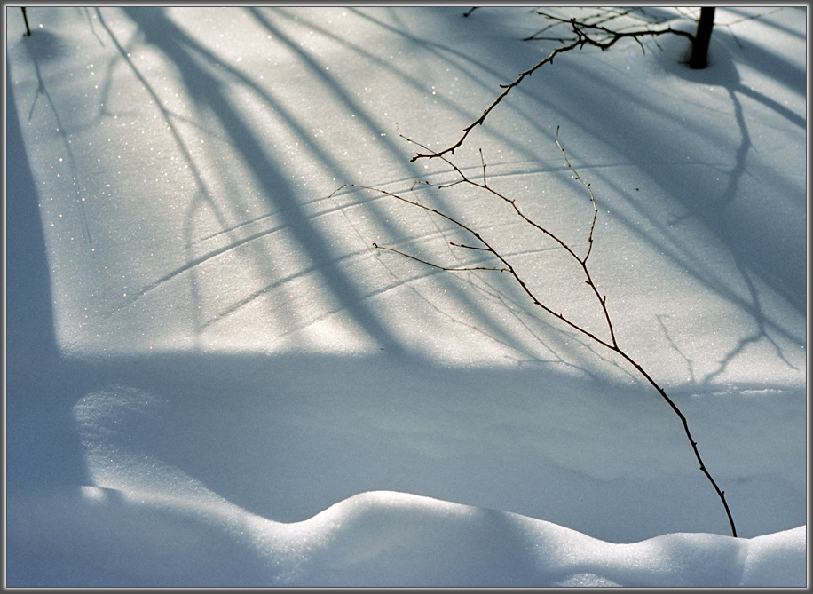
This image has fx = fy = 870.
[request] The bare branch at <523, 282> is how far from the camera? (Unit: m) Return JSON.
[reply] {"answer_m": 1.68}
